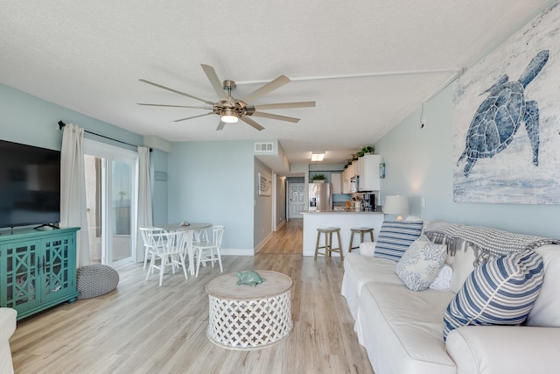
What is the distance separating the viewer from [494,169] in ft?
6.59

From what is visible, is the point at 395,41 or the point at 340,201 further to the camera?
the point at 340,201

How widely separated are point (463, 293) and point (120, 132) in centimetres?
517

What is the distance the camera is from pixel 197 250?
14.7 ft

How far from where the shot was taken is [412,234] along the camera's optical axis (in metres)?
2.76

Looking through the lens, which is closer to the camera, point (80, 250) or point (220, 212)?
point (80, 250)

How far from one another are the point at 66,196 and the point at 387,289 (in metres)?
3.86

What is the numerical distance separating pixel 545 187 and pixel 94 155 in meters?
5.24

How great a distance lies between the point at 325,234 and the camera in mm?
5113

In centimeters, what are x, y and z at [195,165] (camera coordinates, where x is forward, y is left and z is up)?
(575, 185, 46)

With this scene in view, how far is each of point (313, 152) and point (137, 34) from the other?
563cm

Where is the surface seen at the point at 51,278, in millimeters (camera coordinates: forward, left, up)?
(2830, 2467, -981)

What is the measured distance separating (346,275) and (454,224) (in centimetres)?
123

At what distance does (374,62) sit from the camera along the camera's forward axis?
2.32 metres

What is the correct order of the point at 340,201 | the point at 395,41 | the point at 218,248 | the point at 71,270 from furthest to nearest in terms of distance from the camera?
the point at 340,201
the point at 218,248
the point at 71,270
the point at 395,41

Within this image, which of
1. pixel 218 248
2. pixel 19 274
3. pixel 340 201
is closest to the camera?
pixel 19 274

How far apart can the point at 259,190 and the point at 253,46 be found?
4.25 m

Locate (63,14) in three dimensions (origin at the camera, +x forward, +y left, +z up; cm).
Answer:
(174, 143, 114)

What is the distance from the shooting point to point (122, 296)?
10.8 feet

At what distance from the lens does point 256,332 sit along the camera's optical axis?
2.21 m

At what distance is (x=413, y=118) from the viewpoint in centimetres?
372

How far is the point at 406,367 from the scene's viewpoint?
1164 millimetres

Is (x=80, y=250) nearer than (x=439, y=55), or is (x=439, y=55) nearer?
(x=439, y=55)
